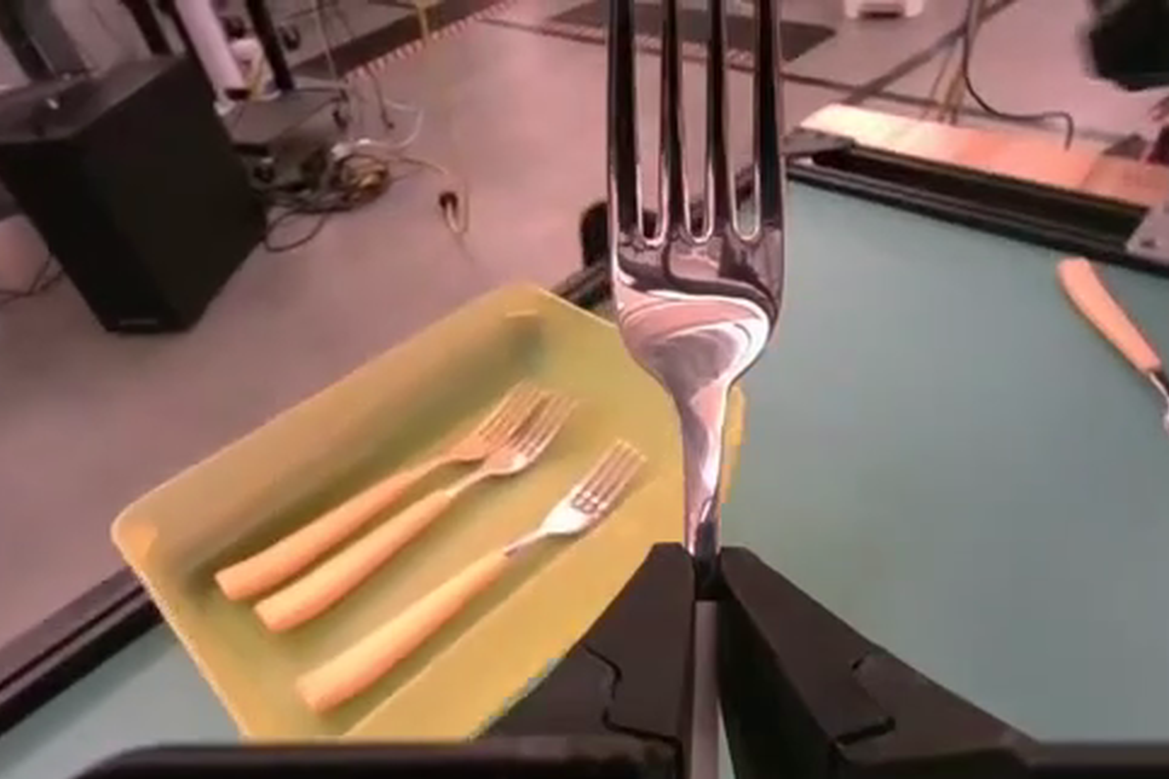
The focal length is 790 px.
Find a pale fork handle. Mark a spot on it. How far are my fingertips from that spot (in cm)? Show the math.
Where the fingertips would meet: pixel (703, 580), depth: about 11.0 cm
Pale fork handle: pixel (337, 576), depth: about 39.1 cm
Forward = object depth - fingertip depth = 39.1 - 11.0 = 28.1 cm
Right of the fingertips: about -15.7 cm
Down from the fingertips: about 4.8 cm
Total distance = sqrt(forward^2 + right^2 + down^2) = sqrt(28.1^2 + (-15.7)^2 + 4.8^2) = 32.5 cm
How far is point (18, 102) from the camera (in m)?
2.062
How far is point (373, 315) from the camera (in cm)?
222.8
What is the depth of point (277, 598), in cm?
37.9
